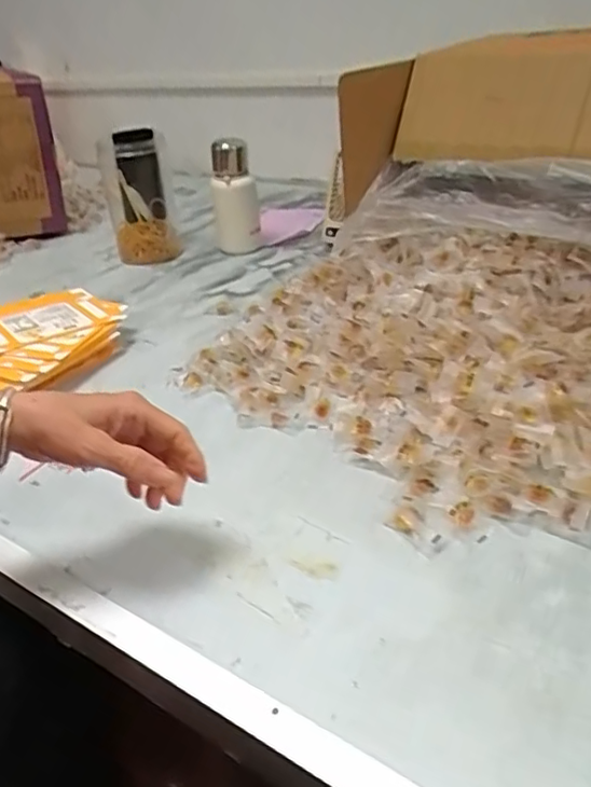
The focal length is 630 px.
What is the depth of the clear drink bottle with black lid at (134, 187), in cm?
107.8
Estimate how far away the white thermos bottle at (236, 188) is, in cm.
108.3
